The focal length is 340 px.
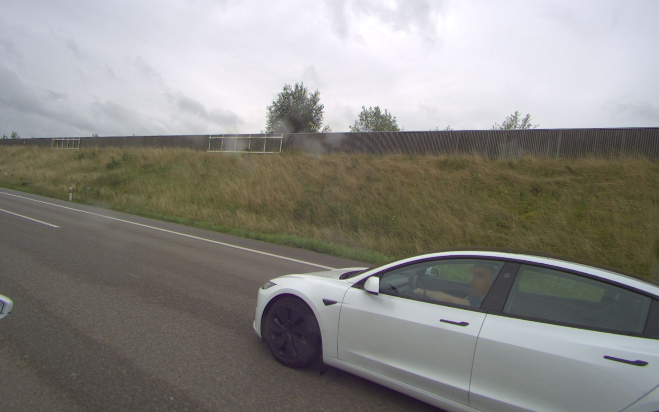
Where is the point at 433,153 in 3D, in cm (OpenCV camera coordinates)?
(746, -431, 2468)

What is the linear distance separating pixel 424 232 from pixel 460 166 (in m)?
6.99

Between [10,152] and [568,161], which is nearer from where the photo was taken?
[568,161]

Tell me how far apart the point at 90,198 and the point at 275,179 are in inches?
598

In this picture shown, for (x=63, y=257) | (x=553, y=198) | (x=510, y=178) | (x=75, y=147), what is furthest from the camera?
(x=75, y=147)

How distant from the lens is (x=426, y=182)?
2064cm

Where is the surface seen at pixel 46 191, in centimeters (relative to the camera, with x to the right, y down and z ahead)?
(-2653, -213, 3162)

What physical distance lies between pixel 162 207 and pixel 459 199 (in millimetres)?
21380

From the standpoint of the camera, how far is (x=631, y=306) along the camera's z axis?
2.12 metres

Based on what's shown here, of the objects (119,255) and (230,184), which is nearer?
(119,255)

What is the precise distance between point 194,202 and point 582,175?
25277mm

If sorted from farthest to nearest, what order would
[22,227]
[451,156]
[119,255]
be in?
[451,156] > [22,227] > [119,255]

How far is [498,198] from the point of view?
17866 mm

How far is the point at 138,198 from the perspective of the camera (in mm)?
29093

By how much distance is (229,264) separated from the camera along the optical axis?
28.3 feet

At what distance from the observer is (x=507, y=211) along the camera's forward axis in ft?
54.8

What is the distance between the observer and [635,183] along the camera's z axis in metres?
16.6

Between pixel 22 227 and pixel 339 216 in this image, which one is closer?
pixel 22 227

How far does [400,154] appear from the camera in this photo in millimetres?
24608

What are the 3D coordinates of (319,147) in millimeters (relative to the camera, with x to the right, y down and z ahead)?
(-985, -5754, 29946)

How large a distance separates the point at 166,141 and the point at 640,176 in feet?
145

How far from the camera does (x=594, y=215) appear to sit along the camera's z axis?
15.7 meters

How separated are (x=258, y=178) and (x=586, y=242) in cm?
2077
